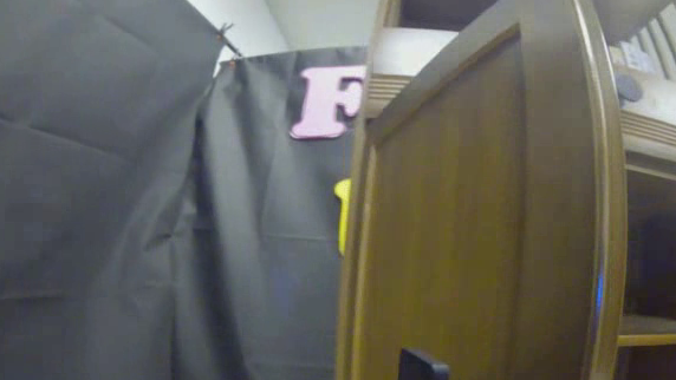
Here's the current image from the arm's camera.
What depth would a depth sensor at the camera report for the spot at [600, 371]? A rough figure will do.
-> 3 inches.
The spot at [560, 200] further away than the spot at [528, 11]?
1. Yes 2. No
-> 2.
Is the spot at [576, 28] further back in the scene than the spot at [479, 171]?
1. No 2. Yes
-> 1.
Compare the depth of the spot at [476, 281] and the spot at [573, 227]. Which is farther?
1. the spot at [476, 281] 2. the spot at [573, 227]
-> 1.
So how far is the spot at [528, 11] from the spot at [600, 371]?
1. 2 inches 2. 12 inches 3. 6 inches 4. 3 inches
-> 3.
